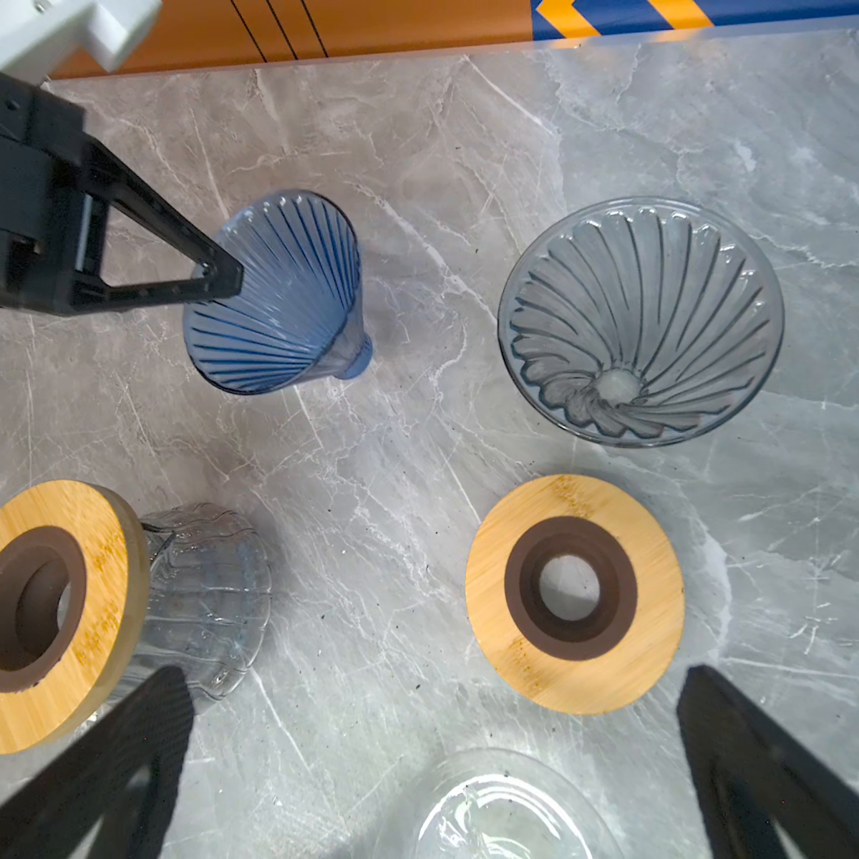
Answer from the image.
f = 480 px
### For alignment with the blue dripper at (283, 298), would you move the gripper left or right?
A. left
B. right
A

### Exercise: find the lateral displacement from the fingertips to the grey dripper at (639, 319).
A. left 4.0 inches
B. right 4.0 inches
B

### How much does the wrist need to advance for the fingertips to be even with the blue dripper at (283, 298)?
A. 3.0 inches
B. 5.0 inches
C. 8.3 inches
C

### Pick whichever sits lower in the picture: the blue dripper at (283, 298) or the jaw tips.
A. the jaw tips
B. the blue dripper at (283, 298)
A

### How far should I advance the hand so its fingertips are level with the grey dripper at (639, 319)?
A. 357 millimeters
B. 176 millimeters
B

